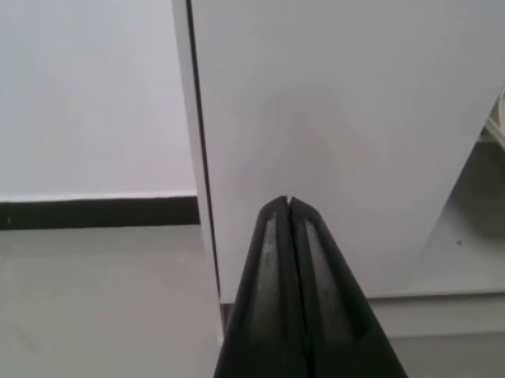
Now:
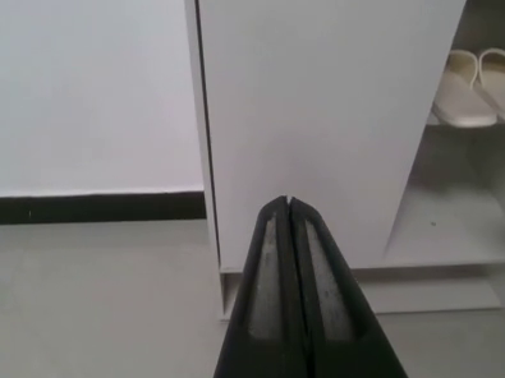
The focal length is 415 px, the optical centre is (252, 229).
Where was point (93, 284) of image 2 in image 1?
[79, 302]
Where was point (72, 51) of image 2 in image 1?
[43, 41]
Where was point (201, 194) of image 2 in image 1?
[194, 199]
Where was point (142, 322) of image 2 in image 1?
[133, 348]
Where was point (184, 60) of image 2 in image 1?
[176, 52]
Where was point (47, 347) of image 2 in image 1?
[28, 377]
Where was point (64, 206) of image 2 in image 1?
[45, 212]
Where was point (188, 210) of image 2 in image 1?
[184, 216]
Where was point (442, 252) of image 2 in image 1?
[471, 280]
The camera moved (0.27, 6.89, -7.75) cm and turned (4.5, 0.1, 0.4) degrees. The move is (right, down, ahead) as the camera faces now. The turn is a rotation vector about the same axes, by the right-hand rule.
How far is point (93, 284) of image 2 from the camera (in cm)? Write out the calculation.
Same point in image 1: (79, 302)
Lens distortion: small
Corrected for the turn = (79, 302) rotated by (-4.5, -0.1, -0.4) degrees = (76, 337)
Shift in y = 337 - 284 = 53 px
Pixels from centre = 337 - 229 = 108 px
Depth = (focal length * move down - pixels from centre * move ahead) / shift = (415 * 6.89 - 108 * (-7.75)) / 53 = (2859.35 - (-837)) / 53 = 3696.35 / 53 = 69.7 cm
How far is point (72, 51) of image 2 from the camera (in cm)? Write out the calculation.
Same point in image 1: (43, 41)
Lens distortion: small
Corrected for the turn = (43, 41) rotated by (-4.5, -0.1, -0.4) degrees = (48, 80)
Shift in y = 80 - 51 = 29 px
Pixels from centre = 80 - 229 = -149 px
Depth = (focal length * move down - pixels from centre * move ahead) / shift = (415 * 6.89 - (-149) * (-7.75)) / 29 = (2859.35 - 1154.75) / 29 = 1704.6 / 29 = 58.8 cm
